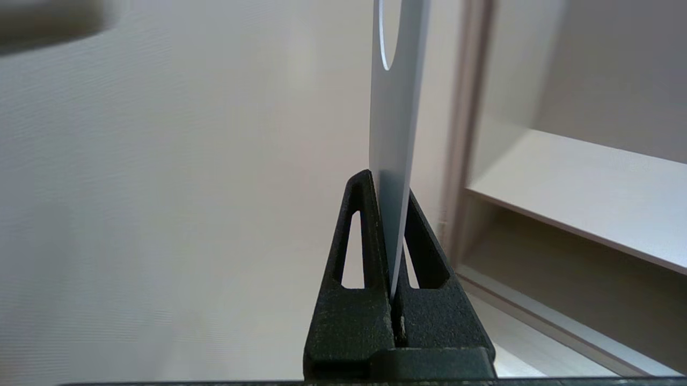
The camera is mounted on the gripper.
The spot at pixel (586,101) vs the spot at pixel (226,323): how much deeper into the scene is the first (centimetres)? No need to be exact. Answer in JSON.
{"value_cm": 73}

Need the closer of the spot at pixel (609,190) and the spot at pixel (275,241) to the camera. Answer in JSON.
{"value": "spot at pixel (275,241)"}

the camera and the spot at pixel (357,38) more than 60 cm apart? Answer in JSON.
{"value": false}

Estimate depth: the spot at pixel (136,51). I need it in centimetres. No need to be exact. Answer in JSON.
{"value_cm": 18}

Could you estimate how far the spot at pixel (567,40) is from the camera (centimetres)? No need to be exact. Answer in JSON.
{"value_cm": 100}

